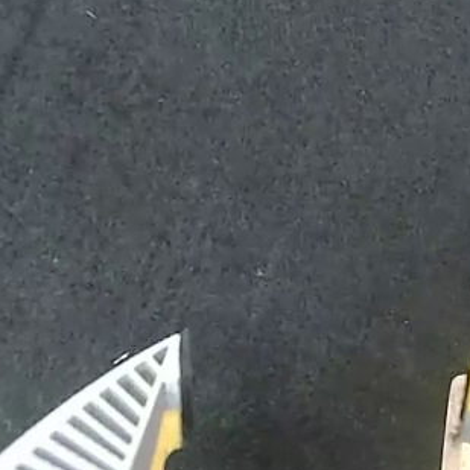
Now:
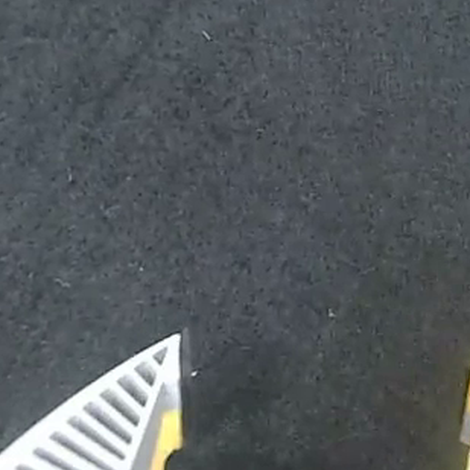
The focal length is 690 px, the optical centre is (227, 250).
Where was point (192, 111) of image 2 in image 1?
[87, 93]
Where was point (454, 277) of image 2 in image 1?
[383, 216]
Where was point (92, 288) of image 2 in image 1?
[7, 287]
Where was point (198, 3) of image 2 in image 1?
out of view
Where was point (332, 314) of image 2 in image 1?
[261, 273]
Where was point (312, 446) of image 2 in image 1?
[257, 408]
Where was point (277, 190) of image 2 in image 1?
[187, 159]
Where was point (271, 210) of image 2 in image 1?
[183, 179]
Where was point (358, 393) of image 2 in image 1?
[298, 347]
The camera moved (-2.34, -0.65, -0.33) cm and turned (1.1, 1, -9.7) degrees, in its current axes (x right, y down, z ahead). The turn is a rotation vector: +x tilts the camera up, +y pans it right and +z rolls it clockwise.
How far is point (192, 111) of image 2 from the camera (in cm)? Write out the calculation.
Same point in image 1: (87, 93)
Lens distortion: small
Corrected for the turn = (87, 93) rotated by (-1.1, -1, 9.7) degrees = (102, 84)
Shift in x = 102 - 192 = -90 px
Pixels from centre = 102 - 227 = -125 px
Depth = (focal length * move right - pixels from centre * move ahead) / shift = (690 * (-2.34) - (-125) * (-0.33)) / (-90) = (-1614.6 - 41.25) / (-90) = -1655.85 / (-90) = 18.4 cm
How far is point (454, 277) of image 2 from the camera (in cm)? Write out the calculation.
Same point in image 1: (383, 216)
Lens distortion: small
Corrected for the turn = (383, 216) rotated by (-1.1, -1, 9.7) degrees = (373, 255)
Shift in x = 373 - 454 = -81 px
Pixels from centre = 373 - 227 = 146 px
Depth = (focal length * move right - pixels from centre * move ahead) / shift = (690 * (-2.34) - 146 * (-0.33)) / (-81) = (-1614.6 - (-48.18)) / (-81) = -1566.42 / (-81) = 19.3 cm
